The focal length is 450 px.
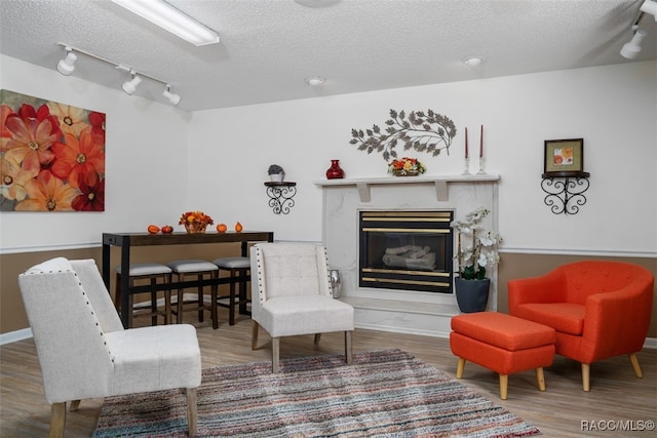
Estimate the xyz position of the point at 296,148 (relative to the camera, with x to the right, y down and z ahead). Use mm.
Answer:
(-372, -814, 5164)

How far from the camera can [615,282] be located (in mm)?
3314

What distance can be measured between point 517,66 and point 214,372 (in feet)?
11.6

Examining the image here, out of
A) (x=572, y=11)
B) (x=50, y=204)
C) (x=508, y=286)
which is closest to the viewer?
(x=572, y=11)

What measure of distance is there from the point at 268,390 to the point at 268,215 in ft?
9.14

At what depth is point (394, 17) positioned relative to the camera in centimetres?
298

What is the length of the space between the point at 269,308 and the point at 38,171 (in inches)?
99.1

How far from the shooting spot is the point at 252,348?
11.9 feet

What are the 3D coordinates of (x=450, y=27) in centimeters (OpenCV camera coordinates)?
(84, -133, 312)

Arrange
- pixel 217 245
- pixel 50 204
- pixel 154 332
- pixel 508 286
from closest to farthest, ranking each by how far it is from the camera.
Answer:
pixel 154 332 → pixel 508 286 → pixel 50 204 → pixel 217 245

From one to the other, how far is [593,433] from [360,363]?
4.91ft

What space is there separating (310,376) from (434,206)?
2268 millimetres

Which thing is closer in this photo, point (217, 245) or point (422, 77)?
point (422, 77)

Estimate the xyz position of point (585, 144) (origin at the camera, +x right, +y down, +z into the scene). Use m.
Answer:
(2.27, -0.66, 3.97)

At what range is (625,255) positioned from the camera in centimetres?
384

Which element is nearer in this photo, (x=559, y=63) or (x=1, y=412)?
(x=1, y=412)

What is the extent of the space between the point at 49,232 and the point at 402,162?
3374 millimetres

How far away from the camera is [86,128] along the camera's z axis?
14.5ft

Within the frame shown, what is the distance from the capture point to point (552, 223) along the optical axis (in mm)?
4070

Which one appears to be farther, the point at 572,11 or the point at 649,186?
the point at 649,186

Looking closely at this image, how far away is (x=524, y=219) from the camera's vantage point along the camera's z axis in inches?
164

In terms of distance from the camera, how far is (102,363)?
1981mm

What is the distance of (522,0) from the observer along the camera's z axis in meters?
2.72
